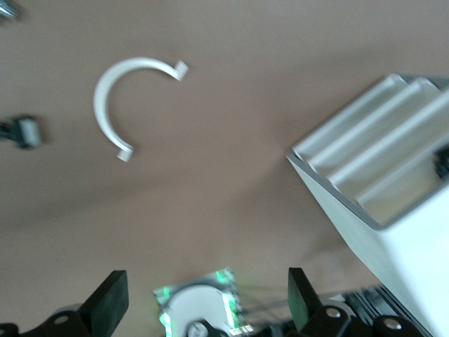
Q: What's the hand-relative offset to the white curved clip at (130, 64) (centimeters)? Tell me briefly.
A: Move 14.5 centimetres left, 20.8 centimetres up and 28.7 centimetres forward.
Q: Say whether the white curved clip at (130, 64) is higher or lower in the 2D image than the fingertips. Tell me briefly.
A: The white curved clip at (130, 64) is higher in the 2D image.
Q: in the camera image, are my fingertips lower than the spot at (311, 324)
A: No.
